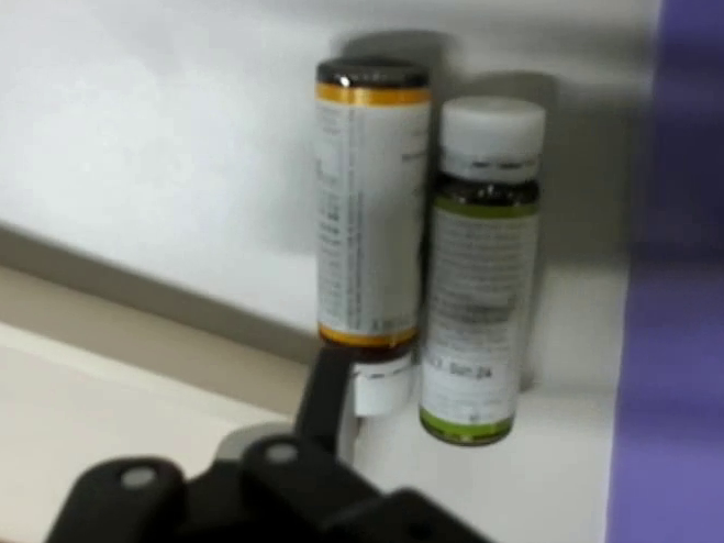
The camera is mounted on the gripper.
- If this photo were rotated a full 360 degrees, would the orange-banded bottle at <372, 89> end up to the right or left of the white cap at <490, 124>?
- Left
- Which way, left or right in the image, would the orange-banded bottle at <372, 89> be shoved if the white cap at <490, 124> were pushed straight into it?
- Left
